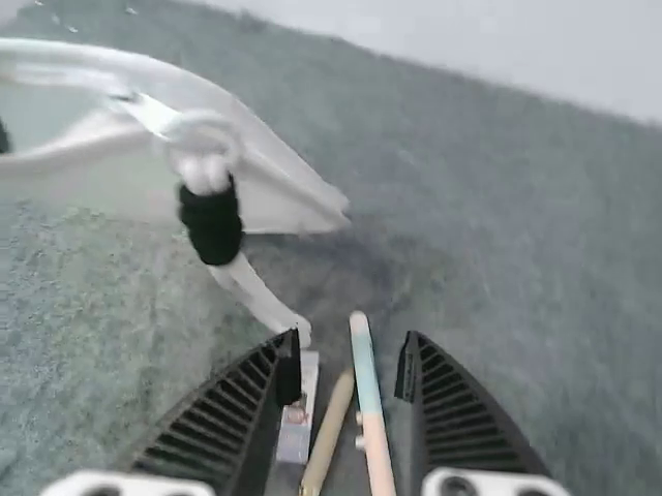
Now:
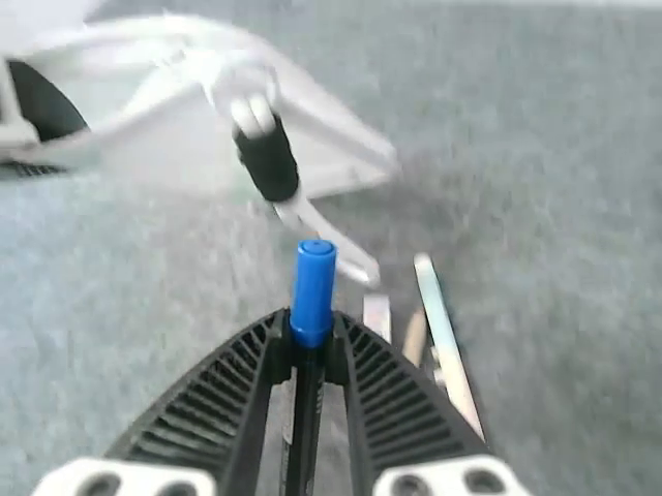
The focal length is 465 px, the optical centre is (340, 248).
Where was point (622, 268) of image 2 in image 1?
[547, 351]
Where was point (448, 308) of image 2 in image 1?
[378, 370]
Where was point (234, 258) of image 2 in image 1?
[156, 285]
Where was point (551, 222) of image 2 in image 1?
[487, 295]
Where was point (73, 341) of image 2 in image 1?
out of view
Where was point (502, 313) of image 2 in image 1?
hidden
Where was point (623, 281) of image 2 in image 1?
[547, 364]
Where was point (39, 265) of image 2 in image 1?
out of view
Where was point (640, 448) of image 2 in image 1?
out of view
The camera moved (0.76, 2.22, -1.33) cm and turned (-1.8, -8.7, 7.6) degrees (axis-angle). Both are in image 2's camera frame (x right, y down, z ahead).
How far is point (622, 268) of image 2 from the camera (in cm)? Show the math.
Same point in image 1: (547, 351)
Lens distortion: small
With the camera's turn undone = (547, 351) rotated by (1.8, 8.7, -7.6) degrees = (649, 309)
Parallax in y = 309 - 268 = 41 px
Pixels from centre = 309 - 248 = 61 px
Depth = (focal length · move down - pixels from centre · move ahead) / parallax = (465 · 2.22 - 61 · (-1.33)) / 41 = (1032.3 - (-81.13)) / 41 = 1113.43 / 41 = 27.2 cm
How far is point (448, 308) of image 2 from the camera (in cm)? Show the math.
Same point in image 1: (378, 370)
Lens distortion: small
With the camera's turn undone = (378, 370) rotated by (1.8, 8.7, -7.6) degrees = (465, 347)
Parallax in y = 347 - 308 = 39 px
Pixels from centre = 347 - 248 = 99 px
Depth = (focal length · move down - pixels from centre · move ahead) / parallax = (465 · 2.22 - 99 · (-1.33)) / 39 = (1032.3 - (-131.67)) / 39 = 1163.97 / 39 = 29.8 cm
